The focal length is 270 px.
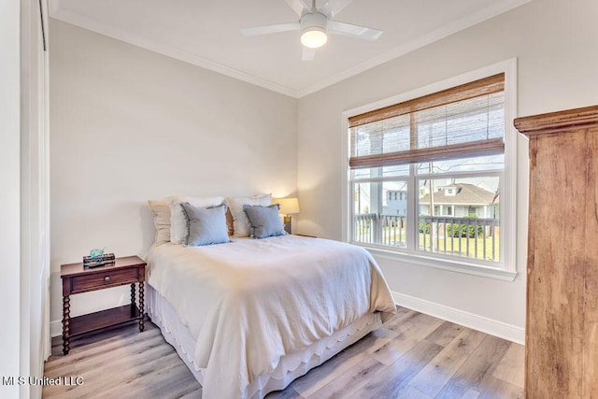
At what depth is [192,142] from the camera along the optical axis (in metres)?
3.18

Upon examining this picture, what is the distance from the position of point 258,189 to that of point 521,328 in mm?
3124

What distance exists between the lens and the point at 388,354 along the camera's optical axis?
206 cm

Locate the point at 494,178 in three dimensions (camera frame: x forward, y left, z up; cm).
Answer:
(244, -177, 19)

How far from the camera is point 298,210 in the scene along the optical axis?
12.8 feet

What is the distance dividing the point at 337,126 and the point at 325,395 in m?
3.01

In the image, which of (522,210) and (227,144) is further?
(227,144)

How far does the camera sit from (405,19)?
8.13 feet

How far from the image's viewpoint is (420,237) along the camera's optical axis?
9.65 feet

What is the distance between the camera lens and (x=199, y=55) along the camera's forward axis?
10.3 feet

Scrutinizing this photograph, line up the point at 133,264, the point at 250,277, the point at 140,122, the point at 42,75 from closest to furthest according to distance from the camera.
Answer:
the point at 250,277 → the point at 42,75 → the point at 133,264 → the point at 140,122

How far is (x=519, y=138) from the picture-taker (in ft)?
7.23

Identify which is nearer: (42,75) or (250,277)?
(250,277)

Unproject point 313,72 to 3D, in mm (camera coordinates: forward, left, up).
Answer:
(3553, -190, 1670)

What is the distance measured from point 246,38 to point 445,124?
7.28 feet

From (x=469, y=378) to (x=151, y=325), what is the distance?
8.53ft

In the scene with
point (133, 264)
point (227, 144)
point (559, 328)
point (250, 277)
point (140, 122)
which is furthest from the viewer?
point (227, 144)

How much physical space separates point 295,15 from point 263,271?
7.44 feet

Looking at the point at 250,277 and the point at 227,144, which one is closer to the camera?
the point at 250,277

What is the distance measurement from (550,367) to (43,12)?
3144mm

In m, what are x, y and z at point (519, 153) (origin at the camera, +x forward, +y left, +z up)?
(2.23, -1.82, 0.38)

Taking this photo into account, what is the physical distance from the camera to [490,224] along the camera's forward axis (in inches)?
97.5

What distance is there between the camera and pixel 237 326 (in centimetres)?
142
